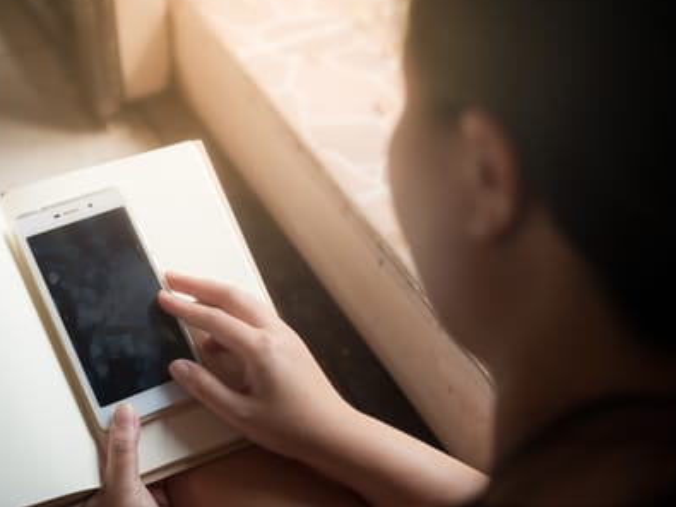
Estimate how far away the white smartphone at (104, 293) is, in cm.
64.3
